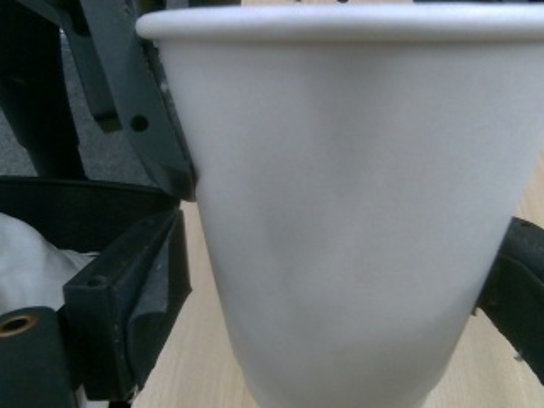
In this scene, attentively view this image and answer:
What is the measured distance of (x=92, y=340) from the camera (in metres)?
0.065

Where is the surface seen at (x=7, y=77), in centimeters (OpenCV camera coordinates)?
(-23.2, -11.2, 33.8)

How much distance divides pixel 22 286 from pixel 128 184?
0.174 m

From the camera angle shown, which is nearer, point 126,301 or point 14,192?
point 126,301

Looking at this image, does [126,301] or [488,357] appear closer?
[126,301]

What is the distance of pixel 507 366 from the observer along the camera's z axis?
18.6 centimetres

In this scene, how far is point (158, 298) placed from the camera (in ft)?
0.238

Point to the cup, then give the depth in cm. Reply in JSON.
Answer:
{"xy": [361, 194], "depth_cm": 5.2}

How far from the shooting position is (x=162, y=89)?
7.0 cm

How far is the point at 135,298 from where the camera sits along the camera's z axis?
0.069m

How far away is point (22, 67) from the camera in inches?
13.01

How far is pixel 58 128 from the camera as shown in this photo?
0.399m

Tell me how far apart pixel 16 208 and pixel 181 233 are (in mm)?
387

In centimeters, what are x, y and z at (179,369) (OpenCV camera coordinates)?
(-4.3, 7.8, 17.7)

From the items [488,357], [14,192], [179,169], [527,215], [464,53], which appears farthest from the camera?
[14,192]

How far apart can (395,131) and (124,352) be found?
0.059m

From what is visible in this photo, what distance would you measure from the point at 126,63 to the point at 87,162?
37.10 inches

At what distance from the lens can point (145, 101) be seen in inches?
2.69
